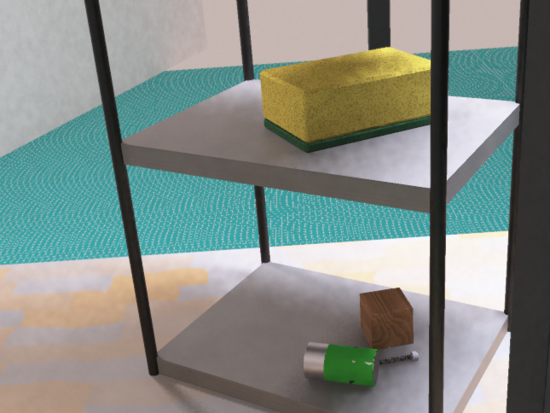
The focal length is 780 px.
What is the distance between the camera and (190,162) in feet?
1.67

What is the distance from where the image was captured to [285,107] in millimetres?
502

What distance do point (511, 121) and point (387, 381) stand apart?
0.662ft

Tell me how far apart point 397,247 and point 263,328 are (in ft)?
0.66

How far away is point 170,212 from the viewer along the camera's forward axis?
2931 millimetres

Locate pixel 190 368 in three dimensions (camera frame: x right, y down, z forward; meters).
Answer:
(-0.063, 0.122, 0.589)

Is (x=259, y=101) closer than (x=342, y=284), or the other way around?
(x=259, y=101)

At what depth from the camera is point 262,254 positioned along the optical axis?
2.397ft

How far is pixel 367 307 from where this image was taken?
1.923 ft

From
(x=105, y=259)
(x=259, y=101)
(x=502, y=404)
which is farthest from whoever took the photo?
(x=105, y=259)

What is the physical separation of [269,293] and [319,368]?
0.14 metres

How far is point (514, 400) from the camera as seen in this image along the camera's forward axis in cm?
24.8

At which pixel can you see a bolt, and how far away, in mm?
[404, 357], 571 mm

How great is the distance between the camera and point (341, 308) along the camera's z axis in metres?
0.65

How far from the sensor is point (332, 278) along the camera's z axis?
0.70m

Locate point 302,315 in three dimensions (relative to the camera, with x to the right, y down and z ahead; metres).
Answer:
(0.023, 0.090, 0.644)

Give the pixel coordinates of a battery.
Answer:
(341,363)

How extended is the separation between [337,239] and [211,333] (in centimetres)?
201.0

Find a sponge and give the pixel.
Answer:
(347,98)

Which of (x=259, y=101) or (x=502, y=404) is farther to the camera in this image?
(x=259, y=101)

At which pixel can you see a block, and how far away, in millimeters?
(386, 318), 580 millimeters
